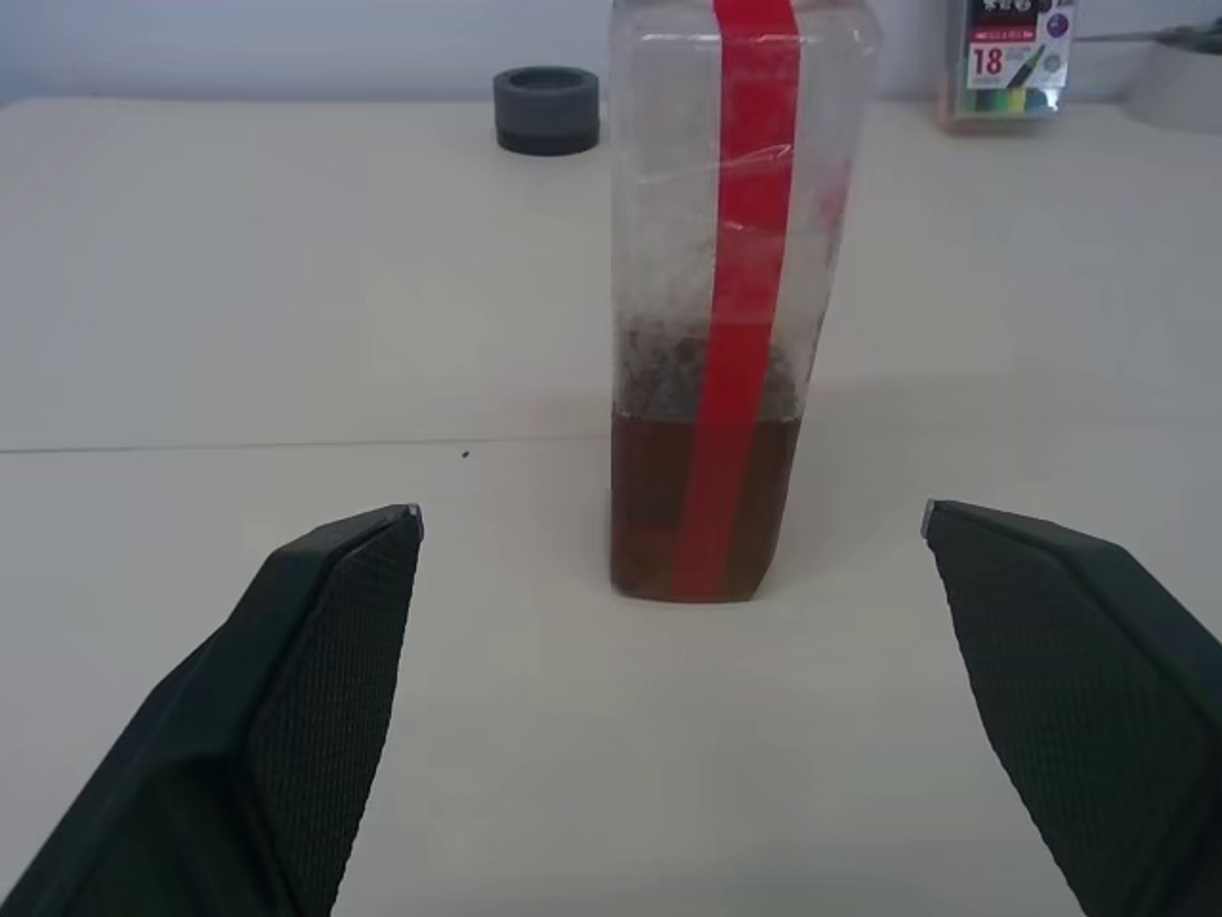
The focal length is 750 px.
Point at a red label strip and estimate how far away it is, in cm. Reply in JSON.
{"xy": [760, 48], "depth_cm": 11.8}
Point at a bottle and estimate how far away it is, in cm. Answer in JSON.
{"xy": [739, 96], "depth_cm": 12.2}
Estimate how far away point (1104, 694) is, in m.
0.067
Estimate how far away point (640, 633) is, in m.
0.184
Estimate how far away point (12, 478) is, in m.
0.219
